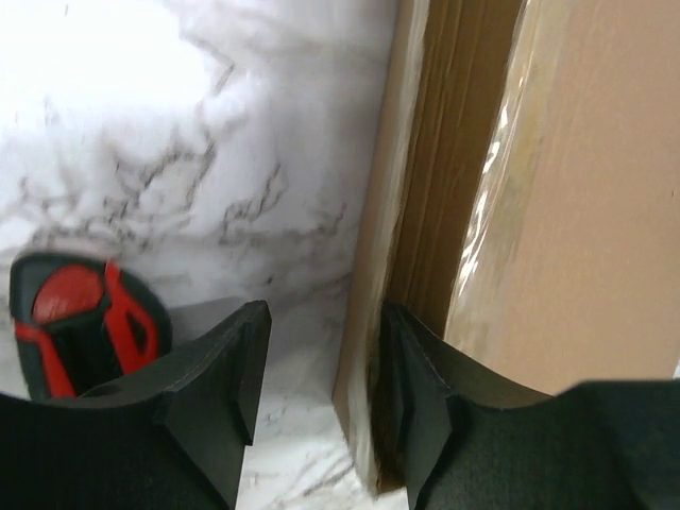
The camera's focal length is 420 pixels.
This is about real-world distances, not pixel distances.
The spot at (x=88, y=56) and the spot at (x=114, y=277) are 6.3cm apart.
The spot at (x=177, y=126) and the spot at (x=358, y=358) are 9.9cm apart.
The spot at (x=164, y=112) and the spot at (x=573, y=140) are 17.5cm apart.
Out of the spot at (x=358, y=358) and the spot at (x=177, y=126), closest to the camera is the spot at (x=177, y=126).
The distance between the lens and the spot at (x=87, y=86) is 11.7cm.
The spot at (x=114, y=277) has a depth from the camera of 12.0cm.
